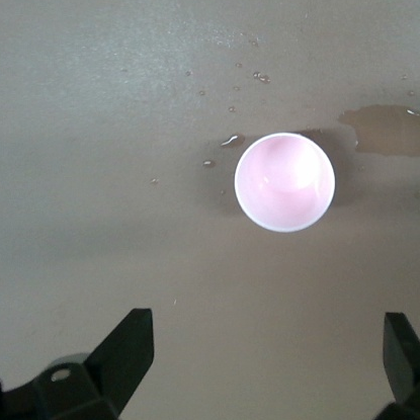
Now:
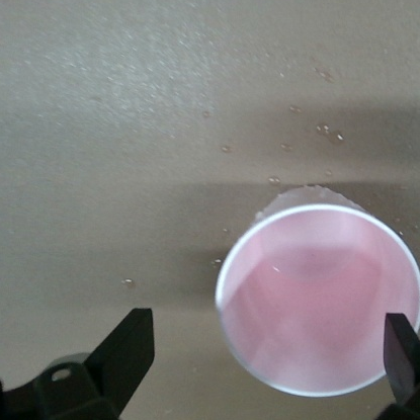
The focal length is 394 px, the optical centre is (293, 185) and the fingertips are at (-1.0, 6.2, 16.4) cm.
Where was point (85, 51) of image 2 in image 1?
[114, 43]
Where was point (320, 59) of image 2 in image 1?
[250, 34]
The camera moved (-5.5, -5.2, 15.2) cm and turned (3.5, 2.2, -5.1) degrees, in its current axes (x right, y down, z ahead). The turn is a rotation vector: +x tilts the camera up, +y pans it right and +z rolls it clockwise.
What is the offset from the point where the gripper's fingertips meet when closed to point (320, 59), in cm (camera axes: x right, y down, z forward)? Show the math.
Same point in image 1: (250, 34)
Lens distortion: small
Corrected for the turn = (250, 34) rotated by (-3.5, -2.2, 5.1) degrees = (248, 57)
Parallax in x = 248 - 320 = -72 px
Pixels from centre = 248 - 293 = -45 px
Depth = (focal length * move right - pixels from centre * move ahead) / parallax = (394 * (-5.5) - (-45) * 15.2) / (-72) = (-2167 - (-684)) / (-72) = -1483 / (-72) = 20.6 cm
Right of the camera = (x - centre x) * depth / focal length = (320 - 293) * 20.6 / 394 = 1.4 cm
Down from the camera = (y - centre y) * depth / focal length = (59 - 185) * 20.6 / 394 = -6.6 cm
Offset = (right, down, depth) - fingertips = (1.4, -6.6, 20.6) - (-1.0, 6.2, 16.4) = (2.4, -12.8, 4.2) cm
If I closed now, would that point be between the fingertips? no
